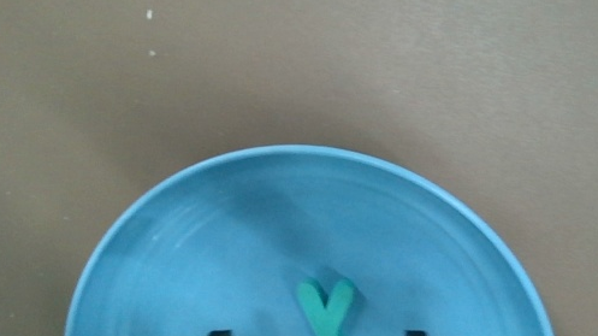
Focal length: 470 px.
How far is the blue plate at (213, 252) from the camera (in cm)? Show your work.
Physical size ≈ 18.1 cm
Edge pixels: (72, 302), (540, 302)
Size in pixels = 540 - 72 = 468 px
Depth = focal length × physical size / size in pixels = 470 × 18.1 / 468 = 18.2 cm
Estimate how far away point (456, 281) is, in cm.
18.8
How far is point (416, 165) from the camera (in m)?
0.190
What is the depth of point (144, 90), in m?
0.198
